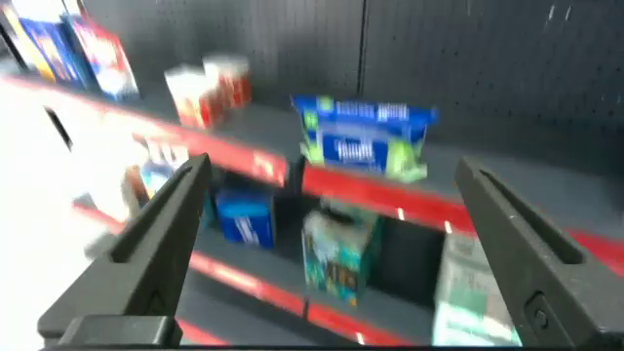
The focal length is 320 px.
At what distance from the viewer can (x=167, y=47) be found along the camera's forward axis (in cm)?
86.7

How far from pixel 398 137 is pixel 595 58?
392mm

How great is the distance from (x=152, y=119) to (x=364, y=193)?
1.390 feet

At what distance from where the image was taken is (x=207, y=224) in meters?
0.89

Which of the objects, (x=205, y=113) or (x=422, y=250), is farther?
(x=422, y=250)

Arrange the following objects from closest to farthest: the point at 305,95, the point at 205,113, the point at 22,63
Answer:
1. the point at 205,113
2. the point at 305,95
3. the point at 22,63

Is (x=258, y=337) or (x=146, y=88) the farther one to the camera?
(x=258, y=337)

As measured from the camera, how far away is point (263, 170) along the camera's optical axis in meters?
0.53

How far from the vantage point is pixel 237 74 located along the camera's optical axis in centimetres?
61.5

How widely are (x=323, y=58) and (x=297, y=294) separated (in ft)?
1.76

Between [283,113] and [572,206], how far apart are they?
483mm

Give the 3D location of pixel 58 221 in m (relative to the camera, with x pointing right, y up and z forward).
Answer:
(-1.106, -0.182, 1.399)

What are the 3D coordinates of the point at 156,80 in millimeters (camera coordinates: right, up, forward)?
(-372, 238, 766)

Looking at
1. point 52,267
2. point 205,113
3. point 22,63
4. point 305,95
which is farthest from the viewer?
point 52,267

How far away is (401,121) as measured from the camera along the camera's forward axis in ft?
1.39

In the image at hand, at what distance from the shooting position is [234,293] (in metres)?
1.09

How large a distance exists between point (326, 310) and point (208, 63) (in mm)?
574

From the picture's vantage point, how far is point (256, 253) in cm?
83.2

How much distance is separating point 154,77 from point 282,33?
0.33 metres

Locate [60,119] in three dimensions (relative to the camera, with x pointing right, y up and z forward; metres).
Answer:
(-0.901, 0.218, 1.148)

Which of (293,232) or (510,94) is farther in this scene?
(293,232)

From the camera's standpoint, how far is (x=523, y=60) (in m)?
0.57

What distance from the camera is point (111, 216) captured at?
0.93 m
